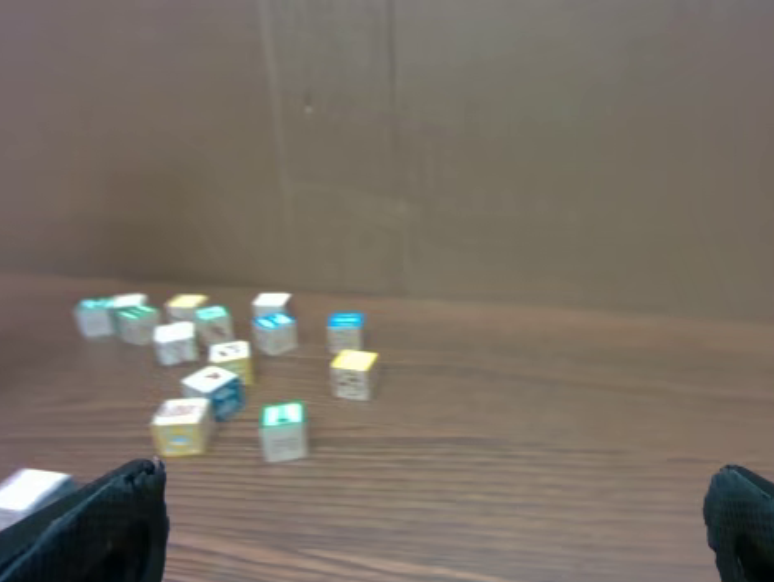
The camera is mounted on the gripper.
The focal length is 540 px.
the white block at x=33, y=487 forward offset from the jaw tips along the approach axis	17.2 cm
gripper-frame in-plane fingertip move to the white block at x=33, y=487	Left by 25.7 cm and down by 17.1 cm
